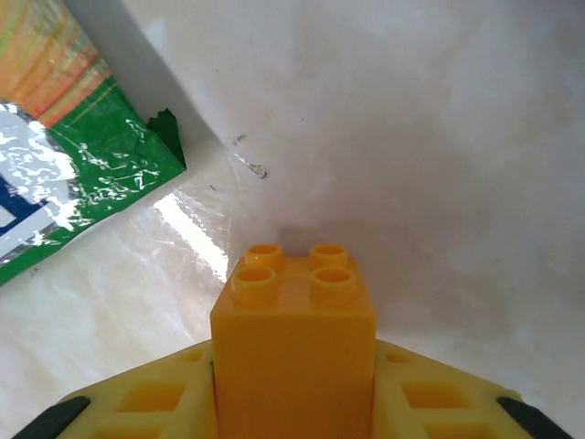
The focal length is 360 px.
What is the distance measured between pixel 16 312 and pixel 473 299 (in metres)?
0.144

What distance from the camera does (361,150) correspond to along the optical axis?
0.092 m

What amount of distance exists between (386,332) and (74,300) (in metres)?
0.099

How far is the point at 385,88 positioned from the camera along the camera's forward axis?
88 millimetres

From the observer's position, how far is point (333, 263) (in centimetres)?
8.7

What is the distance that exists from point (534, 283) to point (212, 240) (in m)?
0.088

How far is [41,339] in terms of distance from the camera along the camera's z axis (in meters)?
0.121

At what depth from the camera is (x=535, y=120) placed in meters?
0.085

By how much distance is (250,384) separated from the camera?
7.2 cm

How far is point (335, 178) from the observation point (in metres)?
0.095

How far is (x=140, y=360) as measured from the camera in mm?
117

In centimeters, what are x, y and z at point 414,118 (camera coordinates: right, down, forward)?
(3.0, -2.6, 8.9)

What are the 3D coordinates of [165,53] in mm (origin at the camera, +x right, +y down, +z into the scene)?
(-33, -44, 93)

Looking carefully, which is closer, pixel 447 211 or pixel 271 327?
pixel 271 327

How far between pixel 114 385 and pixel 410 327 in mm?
76

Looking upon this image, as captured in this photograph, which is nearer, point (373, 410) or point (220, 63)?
point (373, 410)

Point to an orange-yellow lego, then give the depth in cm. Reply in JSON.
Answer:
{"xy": [293, 339], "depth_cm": 6.9}

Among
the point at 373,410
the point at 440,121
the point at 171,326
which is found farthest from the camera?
the point at 171,326
